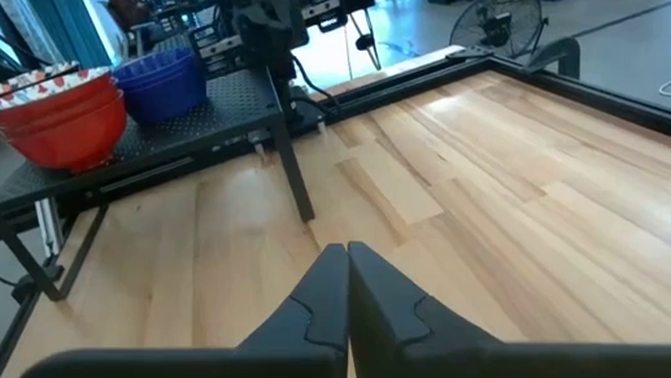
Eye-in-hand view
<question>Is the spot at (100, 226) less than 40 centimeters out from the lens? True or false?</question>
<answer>False</answer>
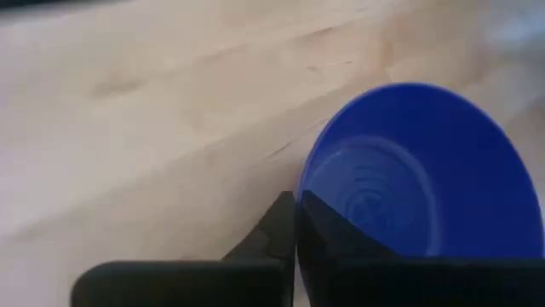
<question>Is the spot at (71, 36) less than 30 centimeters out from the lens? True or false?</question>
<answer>True</answer>
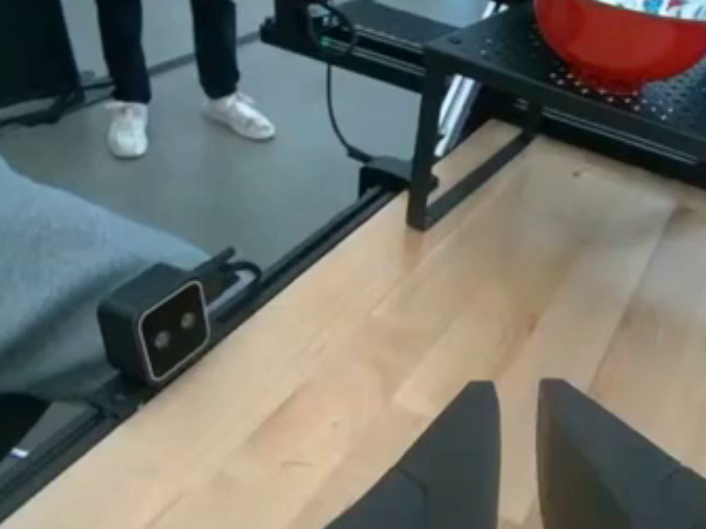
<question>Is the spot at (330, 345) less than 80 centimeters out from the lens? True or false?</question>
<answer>True</answer>
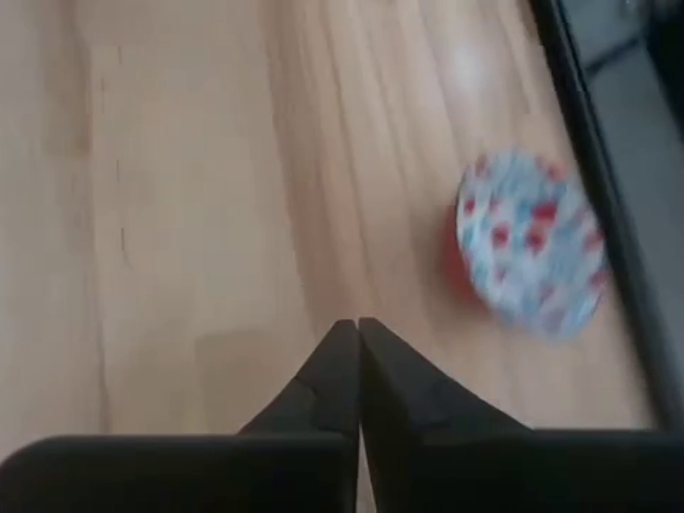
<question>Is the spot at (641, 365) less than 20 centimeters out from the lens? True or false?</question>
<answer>False</answer>
